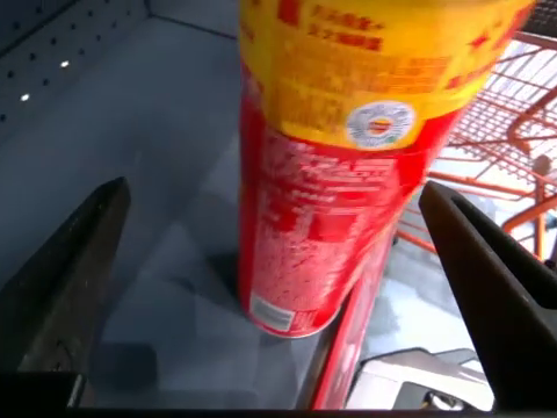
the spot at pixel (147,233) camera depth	25 cm
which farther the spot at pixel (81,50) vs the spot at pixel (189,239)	the spot at pixel (81,50)
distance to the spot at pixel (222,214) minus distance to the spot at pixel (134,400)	7 cm
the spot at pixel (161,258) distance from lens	24 cm
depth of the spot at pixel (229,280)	24 cm
